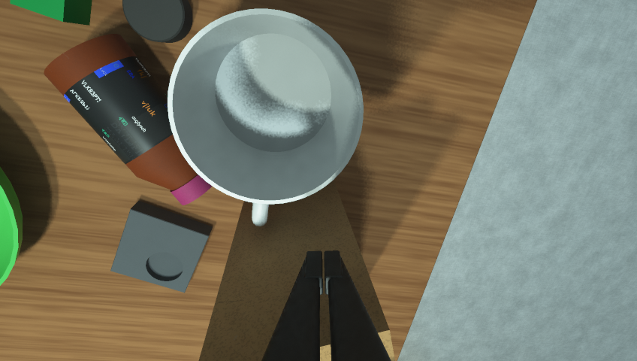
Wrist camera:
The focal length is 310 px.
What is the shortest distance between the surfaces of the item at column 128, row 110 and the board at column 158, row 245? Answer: Approx. 1.1in
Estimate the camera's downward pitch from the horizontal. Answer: Approx. 67°
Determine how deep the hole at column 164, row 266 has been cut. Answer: Approx. 0.2in
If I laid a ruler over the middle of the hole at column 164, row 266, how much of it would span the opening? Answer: Approx. 1.2in
